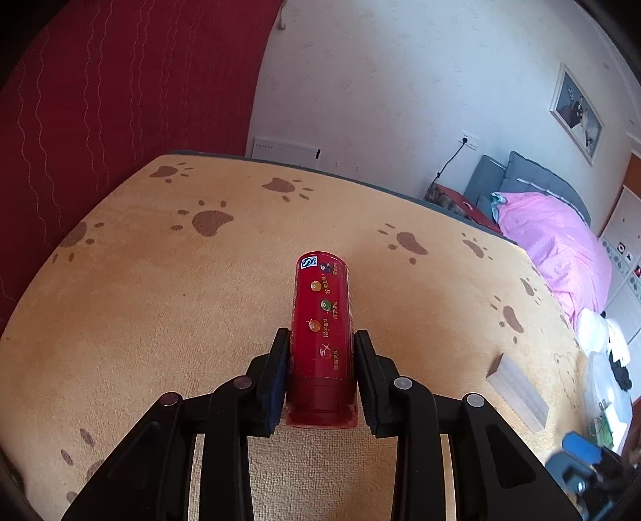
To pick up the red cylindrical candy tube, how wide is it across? 28 mm
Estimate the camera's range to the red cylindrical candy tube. 110 mm
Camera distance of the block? 144 mm
